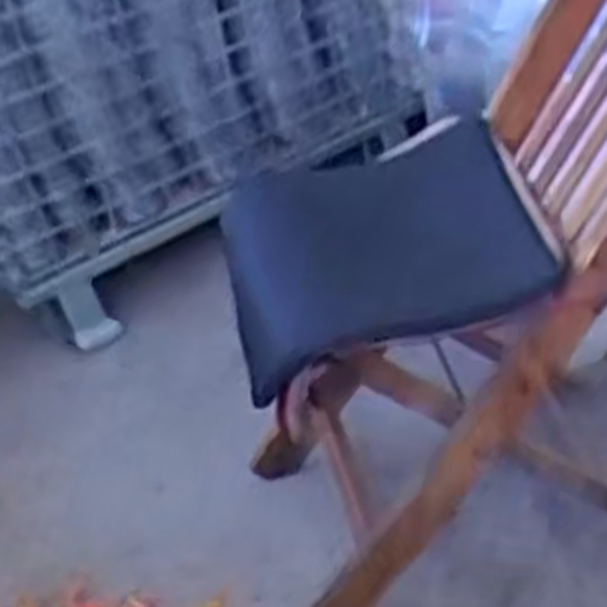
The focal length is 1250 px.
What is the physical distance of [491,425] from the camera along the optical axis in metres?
1.16

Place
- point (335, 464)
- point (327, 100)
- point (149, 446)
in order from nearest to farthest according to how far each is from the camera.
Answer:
point (335, 464)
point (149, 446)
point (327, 100)

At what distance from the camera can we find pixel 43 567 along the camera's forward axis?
4.707 feet

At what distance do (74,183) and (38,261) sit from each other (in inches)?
4.53

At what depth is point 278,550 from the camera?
53.13 inches

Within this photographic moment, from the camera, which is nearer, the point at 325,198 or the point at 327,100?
the point at 325,198

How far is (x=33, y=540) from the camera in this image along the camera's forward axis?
1.49m

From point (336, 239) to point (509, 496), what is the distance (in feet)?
1.16

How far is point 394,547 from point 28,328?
805mm

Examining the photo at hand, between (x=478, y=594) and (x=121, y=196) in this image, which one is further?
(x=121, y=196)

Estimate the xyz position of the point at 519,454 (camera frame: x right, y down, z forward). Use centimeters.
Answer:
(21.0, 14.6, 119.6)

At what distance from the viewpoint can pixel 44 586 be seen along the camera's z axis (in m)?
1.40

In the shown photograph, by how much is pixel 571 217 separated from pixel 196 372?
632 millimetres

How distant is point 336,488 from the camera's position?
53.82 inches

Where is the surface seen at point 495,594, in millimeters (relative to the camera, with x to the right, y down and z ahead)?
(207, 316, 1321)

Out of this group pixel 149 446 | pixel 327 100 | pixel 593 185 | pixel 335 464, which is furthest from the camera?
pixel 327 100

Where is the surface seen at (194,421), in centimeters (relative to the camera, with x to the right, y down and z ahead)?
(-13.8, 15.2, 161.2)

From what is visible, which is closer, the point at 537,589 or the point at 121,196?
the point at 537,589

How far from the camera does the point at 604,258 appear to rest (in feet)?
3.54

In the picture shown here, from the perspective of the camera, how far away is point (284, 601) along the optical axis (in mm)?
1296

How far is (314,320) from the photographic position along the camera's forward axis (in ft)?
4.33

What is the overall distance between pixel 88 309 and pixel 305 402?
718mm

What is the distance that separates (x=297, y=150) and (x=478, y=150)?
0.60 metres
